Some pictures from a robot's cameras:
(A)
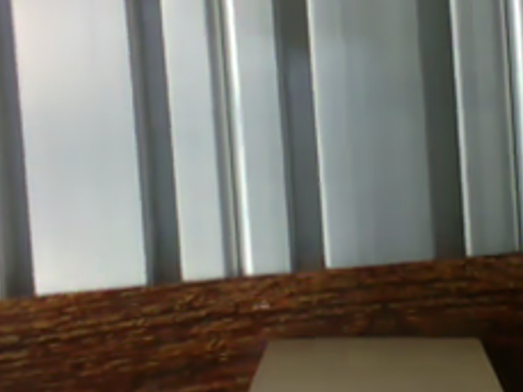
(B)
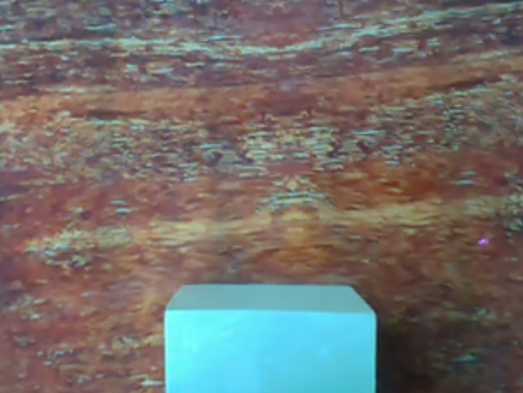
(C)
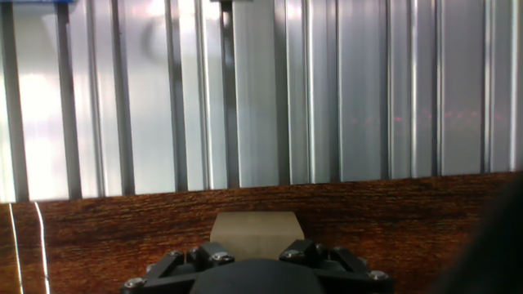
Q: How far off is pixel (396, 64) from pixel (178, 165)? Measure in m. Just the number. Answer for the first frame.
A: 0.067
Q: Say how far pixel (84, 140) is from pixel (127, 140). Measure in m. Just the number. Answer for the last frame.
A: 0.032
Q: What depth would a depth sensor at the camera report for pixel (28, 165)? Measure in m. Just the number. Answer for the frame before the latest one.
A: 0.274
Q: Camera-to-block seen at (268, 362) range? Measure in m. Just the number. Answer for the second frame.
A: 0.176
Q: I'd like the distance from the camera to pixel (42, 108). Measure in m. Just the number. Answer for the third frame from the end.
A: 0.294
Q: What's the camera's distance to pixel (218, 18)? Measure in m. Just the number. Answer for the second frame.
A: 0.273
